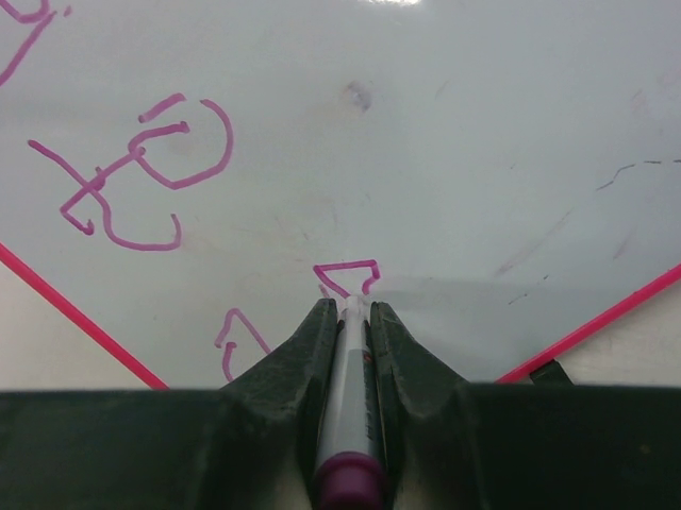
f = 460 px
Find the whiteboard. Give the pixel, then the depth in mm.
<427, 128>, 161 mm
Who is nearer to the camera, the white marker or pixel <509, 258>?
white marker
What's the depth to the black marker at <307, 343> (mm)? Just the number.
can't see any black marker
